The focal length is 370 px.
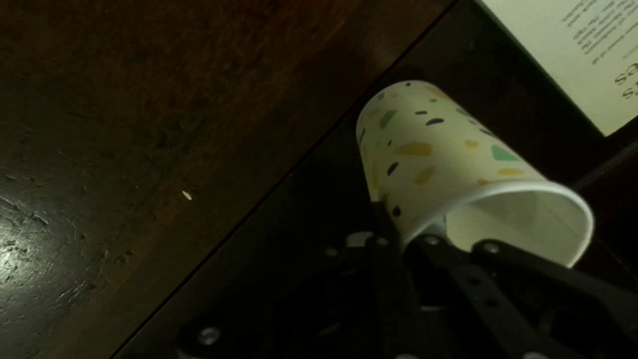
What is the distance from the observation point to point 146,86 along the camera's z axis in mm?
203

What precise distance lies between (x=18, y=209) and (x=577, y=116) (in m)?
0.398

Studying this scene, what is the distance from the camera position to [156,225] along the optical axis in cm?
26.9

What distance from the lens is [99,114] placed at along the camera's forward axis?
20.8 cm

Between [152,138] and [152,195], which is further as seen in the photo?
[152,195]

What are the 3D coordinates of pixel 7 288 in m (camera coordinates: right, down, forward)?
(-0.241, 0.082, 0.281)

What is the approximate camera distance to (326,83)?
0.221 metres

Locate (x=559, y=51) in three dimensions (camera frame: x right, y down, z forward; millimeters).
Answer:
(132, -72, 203)

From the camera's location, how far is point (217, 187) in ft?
0.839

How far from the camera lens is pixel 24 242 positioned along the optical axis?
0.256 meters

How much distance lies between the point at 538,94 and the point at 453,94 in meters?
0.065

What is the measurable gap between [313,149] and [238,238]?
0.100 metres

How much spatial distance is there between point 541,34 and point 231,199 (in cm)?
21.6

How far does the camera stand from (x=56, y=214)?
24.6 cm

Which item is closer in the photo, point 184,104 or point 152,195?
point 184,104

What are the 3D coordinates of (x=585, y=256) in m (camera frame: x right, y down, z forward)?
(0.231, 0.065, 0.321)

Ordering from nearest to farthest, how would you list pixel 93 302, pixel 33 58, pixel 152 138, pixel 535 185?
pixel 535 185 < pixel 33 58 < pixel 152 138 < pixel 93 302

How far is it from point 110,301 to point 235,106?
0.712ft

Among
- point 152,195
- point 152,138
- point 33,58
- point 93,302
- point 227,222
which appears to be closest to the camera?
point 33,58

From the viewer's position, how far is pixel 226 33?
0.631ft

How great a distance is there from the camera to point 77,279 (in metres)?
0.289

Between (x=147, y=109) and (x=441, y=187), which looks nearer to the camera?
(x=441, y=187)

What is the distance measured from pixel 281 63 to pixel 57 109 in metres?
0.126
